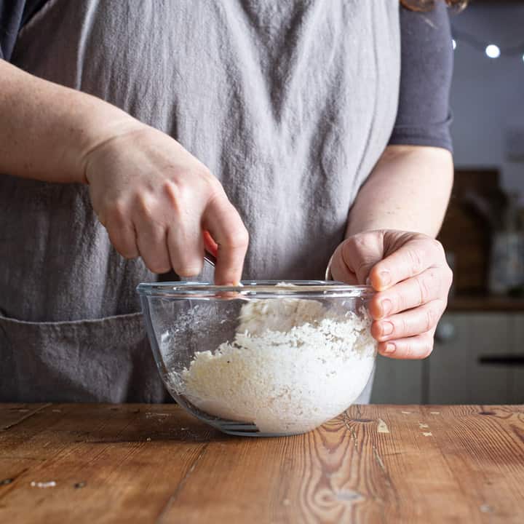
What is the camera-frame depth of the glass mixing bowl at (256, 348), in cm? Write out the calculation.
Edge pixels: (154, 360), (375, 357)
Real size across the line of sight ≈ 17.8 cm
Size in pixels = √((375 - 154)² + (360 - 357)²) = 221 px
Focal length ≈ 720 px
Distance = focal length × real size / size in pixels = 720 × 17.8 / 221 = 58.0 cm
